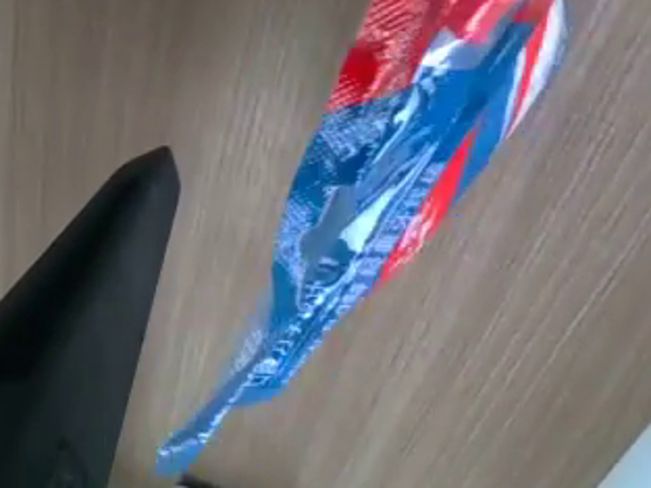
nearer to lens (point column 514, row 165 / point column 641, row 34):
point column 641, row 34
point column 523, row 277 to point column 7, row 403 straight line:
27.7 cm
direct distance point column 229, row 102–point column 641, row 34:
18.0 cm
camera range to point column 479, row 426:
37.6 cm
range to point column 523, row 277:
32.2 cm
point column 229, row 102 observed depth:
31.5 cm
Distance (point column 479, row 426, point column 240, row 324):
14.3 cm
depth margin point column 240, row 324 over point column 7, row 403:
30.3 cm
